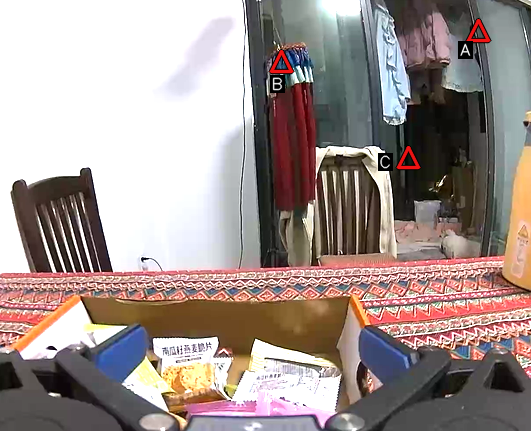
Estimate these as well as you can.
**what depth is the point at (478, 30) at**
1.68 m

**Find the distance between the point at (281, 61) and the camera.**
1.35 m

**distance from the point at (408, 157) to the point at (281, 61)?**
2.47 m

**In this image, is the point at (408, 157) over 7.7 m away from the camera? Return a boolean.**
false

